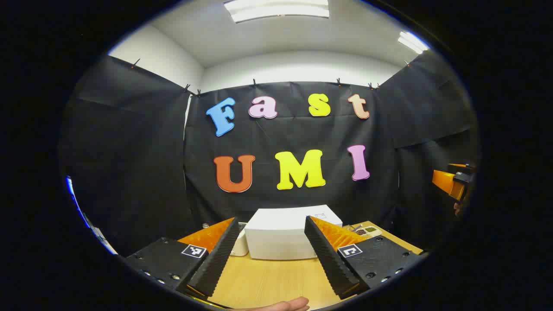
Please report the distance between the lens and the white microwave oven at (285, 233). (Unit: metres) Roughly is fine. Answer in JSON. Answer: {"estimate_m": 0.44}
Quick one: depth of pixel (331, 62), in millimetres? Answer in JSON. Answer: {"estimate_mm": 1231}
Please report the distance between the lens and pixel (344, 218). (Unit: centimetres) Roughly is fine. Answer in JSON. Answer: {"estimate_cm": 80}
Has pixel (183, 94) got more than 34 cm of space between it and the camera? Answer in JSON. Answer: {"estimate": true}
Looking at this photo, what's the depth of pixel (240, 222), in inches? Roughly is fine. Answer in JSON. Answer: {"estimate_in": 33}
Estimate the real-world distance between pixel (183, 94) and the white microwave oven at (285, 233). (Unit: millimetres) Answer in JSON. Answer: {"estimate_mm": 1284}
